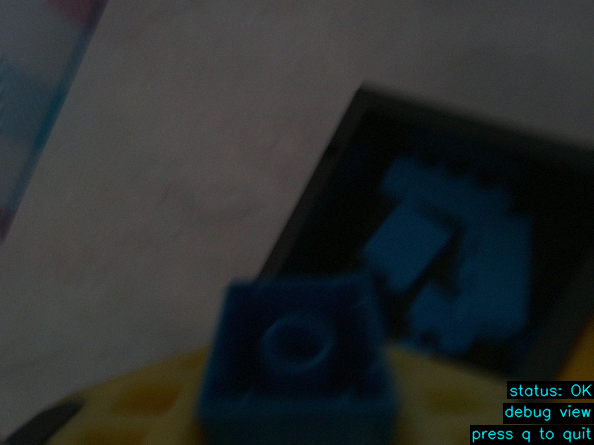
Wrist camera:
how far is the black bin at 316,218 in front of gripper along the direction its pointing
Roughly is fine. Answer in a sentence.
Along the gripper's pointing direction, the black bin at 316,218 lies ahead of the fingertips by 9 centimetres.

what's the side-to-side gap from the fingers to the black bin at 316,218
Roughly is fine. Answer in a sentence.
To line the gripper up with the black bin at 316,218, it needs to move 1 centimetre to the right.

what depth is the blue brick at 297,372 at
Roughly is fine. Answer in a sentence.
From the lens, the blue brick at 297,372 is about 7 centimetres away.

